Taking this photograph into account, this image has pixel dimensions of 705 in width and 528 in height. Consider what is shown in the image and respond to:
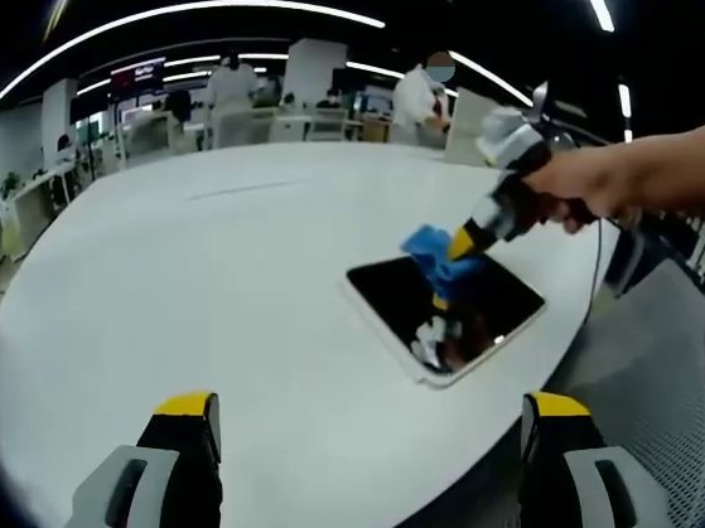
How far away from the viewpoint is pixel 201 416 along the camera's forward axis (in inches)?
3.06

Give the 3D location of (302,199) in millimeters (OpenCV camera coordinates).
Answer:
(-97, -123, 498)

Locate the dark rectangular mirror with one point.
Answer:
(444, 304)

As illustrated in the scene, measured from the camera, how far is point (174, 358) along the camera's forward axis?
0.182m

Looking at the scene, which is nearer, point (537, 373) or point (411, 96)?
point (537, 373)

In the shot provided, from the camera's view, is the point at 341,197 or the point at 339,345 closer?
the point at 339,345

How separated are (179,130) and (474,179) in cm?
207.2

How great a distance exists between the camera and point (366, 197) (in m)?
0.546

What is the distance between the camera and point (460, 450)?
146 millimetres

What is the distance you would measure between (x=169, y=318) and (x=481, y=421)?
29.7cm

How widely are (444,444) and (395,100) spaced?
1.925 m

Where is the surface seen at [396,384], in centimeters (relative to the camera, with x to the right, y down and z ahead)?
(3.4, 9.5, 19.4)

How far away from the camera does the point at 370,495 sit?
0.118 meters

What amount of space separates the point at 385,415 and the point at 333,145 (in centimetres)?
112.6

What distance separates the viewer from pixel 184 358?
0.606 feet

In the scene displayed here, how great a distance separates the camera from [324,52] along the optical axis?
4488 mm

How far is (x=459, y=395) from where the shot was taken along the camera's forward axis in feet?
0.616

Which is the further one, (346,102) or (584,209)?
(346,102)
